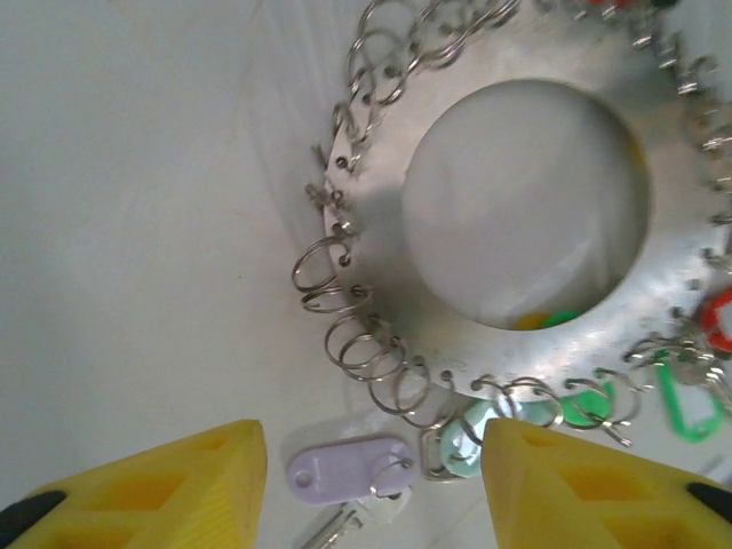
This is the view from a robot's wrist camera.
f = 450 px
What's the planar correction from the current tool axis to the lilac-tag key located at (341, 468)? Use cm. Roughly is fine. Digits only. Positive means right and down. -1, 7
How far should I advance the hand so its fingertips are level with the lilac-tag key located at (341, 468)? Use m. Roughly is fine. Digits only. 0.05
